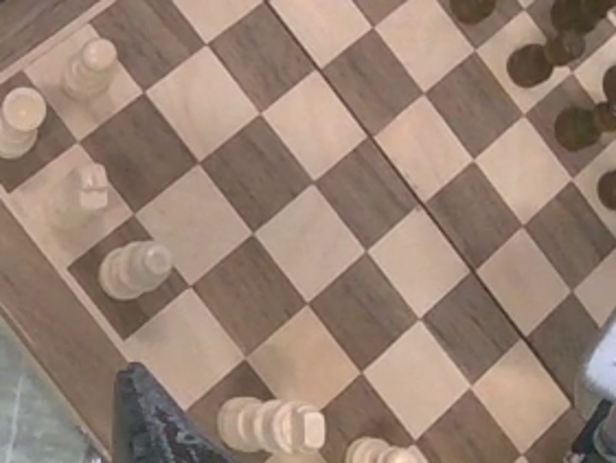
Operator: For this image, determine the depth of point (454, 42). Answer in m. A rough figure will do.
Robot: Roughly 0.38m
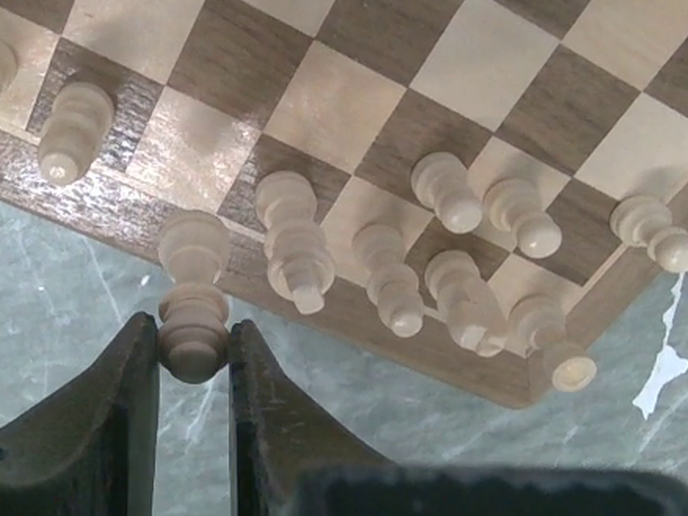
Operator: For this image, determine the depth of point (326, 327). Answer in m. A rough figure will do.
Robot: Roughly 0.24m
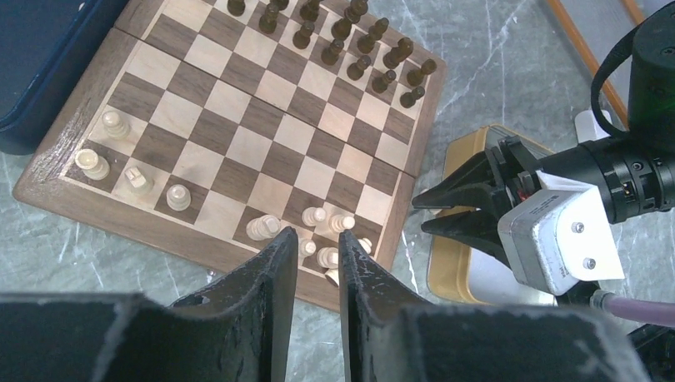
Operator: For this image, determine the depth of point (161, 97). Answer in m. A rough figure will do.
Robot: Roughly 0.28m
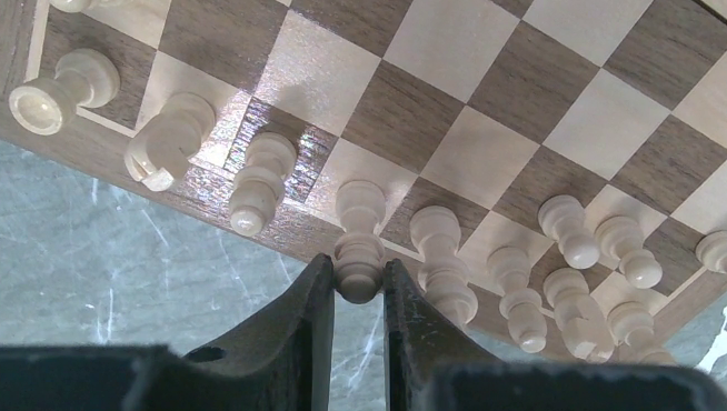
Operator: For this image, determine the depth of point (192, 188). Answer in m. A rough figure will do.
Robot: Roughly 0.17m
